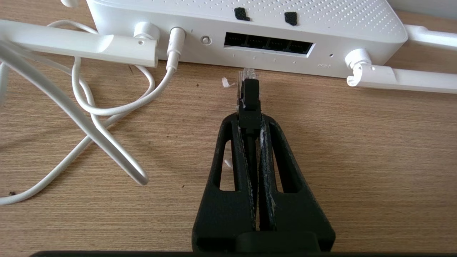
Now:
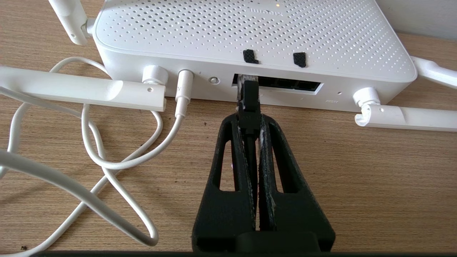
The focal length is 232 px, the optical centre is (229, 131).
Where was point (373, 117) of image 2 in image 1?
[365, 75]
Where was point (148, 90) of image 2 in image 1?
[139, 42]
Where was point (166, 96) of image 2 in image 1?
[158, 57]
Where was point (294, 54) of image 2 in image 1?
[285, 13]
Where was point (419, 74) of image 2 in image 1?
[410, 38]
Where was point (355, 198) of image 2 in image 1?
[347, 156]
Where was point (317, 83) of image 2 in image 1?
[309, 44]
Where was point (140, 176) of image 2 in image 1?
[131, 130]
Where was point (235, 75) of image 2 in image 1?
[227, 33]
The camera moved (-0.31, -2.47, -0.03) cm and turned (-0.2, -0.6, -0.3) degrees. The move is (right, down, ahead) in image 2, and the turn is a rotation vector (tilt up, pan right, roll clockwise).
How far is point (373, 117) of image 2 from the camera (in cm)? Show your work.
Match in image 1: (365, 75)
Lens distortion: small
With the camera's turn undone = (365, 75) rotated by (0.2, 0.6, 0.3) degrees = (369, 75)
Parallax in y = 75 - 117 = -42 px
Pixels from centre = 75 - 131 = -56 px
Depth = (focal length · move down - pixels from centre · move ahead) / parallax = (232 · (-2.47) - (-56) · (-0.03)) / (-42) = (-573.04 - 1.68) / (-42) = -574.72 / (-42) = 13.7 cm
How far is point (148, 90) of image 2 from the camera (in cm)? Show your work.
Match in image 1: (139, 42)
Lens distortion: small
With the camera's turn undone = (139, 42) rotated by (0.2, 0.6, 0.3) degrees = (142, 41)
Parallax in y = 41 - 90 = -49 px
Pixels from centre = 41 - 131 = -90 px
Depth = (focal length · move down - pixels from centre · move ahead) / parallax = (232 · (-2.47) - (-90) · (-0.03)) / (-49) = (-573.04 - 2.7) / (-49) = -575.74 / (-49) = 11.7 cm
